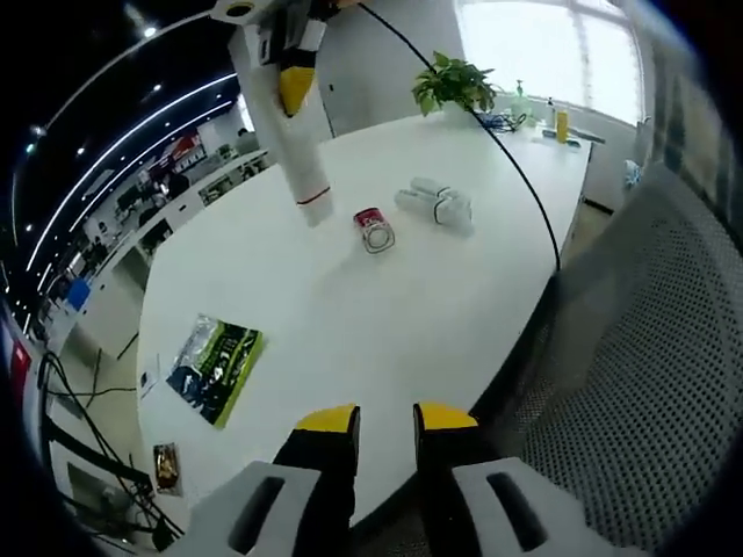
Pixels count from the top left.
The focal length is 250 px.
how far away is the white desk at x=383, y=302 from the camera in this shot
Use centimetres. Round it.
It's about 24 centimetres away.
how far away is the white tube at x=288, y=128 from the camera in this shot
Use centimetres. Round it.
It's about 17 centimetres away.
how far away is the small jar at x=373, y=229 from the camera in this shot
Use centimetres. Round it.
It's about 29 centimetres away.
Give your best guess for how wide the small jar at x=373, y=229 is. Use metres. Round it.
0.03 metres
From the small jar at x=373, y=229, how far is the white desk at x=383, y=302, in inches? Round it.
Looks like 4 inches.
